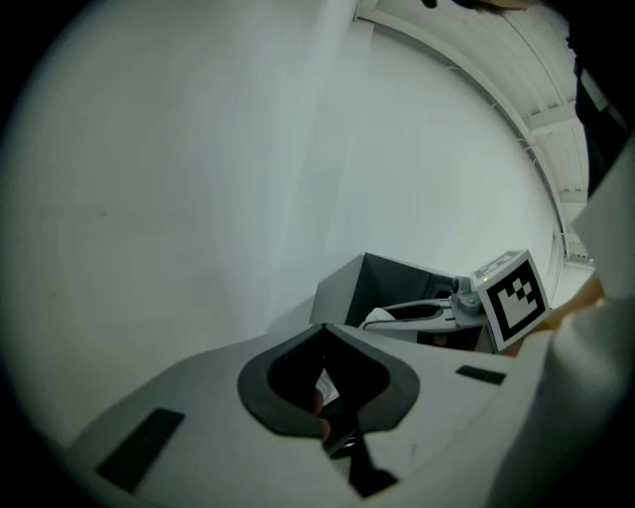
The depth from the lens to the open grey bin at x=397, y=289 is 0.36 metres.
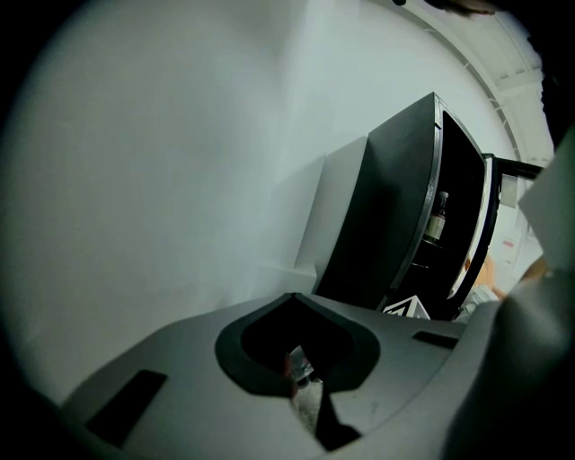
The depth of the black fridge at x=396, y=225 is 0.28 metres.
